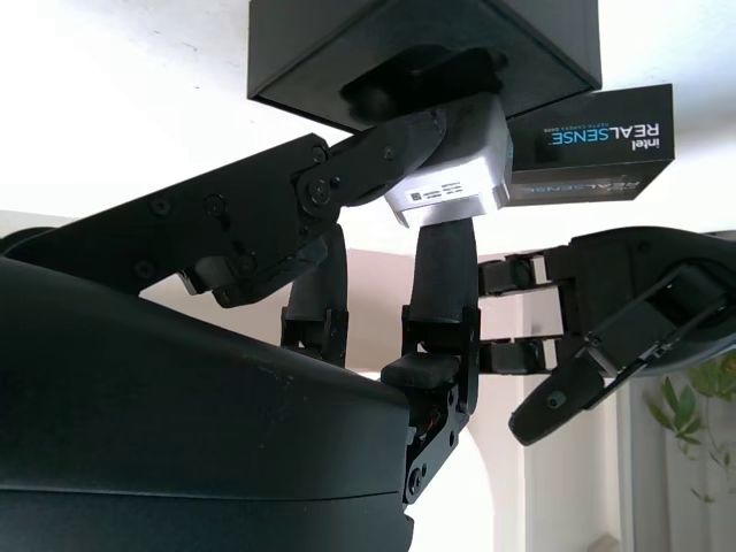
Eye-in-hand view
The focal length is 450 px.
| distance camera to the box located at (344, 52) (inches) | 5.2 |
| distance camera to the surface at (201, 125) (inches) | 11.2 |
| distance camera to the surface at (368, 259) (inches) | 44.1 |
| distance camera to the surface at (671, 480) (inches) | 80.0 |
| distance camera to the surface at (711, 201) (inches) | 18.5 |
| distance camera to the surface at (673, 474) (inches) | 79.9 |
